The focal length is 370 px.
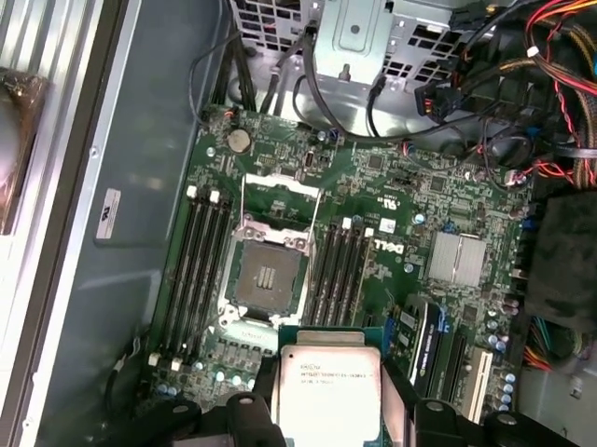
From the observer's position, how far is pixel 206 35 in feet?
1.017

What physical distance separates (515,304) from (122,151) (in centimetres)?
32.5

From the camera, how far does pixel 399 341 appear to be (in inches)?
11.27

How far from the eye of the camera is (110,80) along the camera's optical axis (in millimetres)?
183

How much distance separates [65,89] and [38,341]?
282 mm

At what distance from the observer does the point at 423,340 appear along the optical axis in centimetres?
25.5

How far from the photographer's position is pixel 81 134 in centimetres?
18.2

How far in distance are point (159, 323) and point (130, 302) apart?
0.175 ft

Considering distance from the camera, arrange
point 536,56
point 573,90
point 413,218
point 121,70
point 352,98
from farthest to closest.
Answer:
point 352,98 > point 413,218 > point 573,90 > point 536,56 > point 121,70

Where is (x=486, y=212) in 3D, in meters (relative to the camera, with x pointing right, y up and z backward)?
(0.169, 0.016, -0.327)

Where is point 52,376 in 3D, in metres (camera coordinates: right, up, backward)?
(-0.122, -0.073, -0.183)

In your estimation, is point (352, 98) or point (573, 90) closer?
point (573, 90)

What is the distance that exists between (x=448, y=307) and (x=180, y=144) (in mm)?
271

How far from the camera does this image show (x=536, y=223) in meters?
0.312

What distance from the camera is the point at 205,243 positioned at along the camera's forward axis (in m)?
0.326

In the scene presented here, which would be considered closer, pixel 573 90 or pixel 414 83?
pixel 573 90

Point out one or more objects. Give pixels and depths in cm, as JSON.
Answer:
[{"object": "chip", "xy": [328, 384], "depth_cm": 14.9}, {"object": "open socket", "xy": [266, 277], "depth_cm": 32.4}]

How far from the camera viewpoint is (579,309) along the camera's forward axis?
0.798 ft
